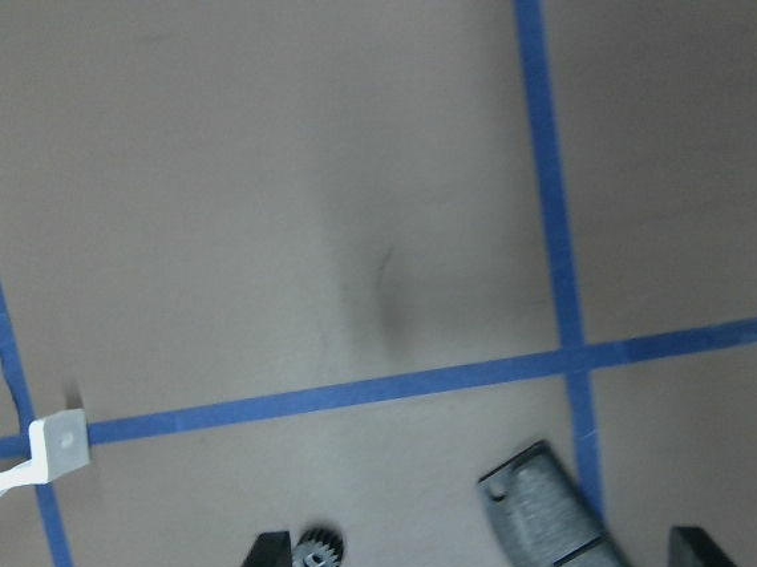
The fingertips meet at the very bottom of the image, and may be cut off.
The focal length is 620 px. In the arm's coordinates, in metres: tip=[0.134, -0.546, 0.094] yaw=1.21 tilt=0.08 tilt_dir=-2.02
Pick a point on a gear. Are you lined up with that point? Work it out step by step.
Gear: pixel (316, 554)
Where the gripper would land: (479, 433)
Offset right in the picture ≈ -0.073 m
Offset up in the picture ≈ -0.054 m
Picture right, in the arm's axes = (cos(yaw), sin(yaw)) = (cos(1.21), sin(1.21)) = (0.353, 0.936)
Picture up, in the arm's axes = (-sin(yaw), cos(yaw)) = (-0.936, 0.353)
Move = offset right · picture right + offset up · picture up = -0.073 · (0.353, 0.936) + (-0.054) · (-0.936, 0.353) = (0.025, -0.087) m
Target = tip + move = (0.134, -0.546) + (0.025, -0.087) = (0.159, -0.633) m
Distance to move = √(0.025² + (-0.087)²) = 0.091 m
Lined up (within 0.02 m)? 0.091 ≥ 0.02, so no
